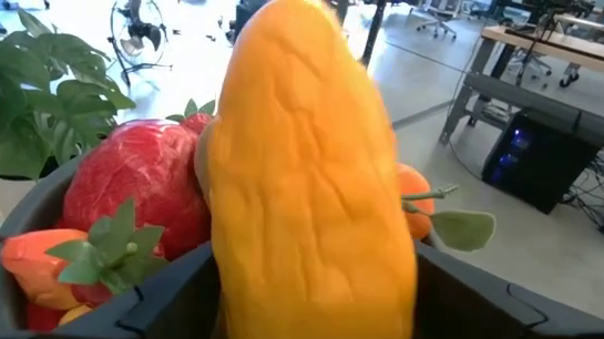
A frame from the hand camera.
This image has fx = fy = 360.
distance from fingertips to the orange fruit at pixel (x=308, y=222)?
3.3 centimetres
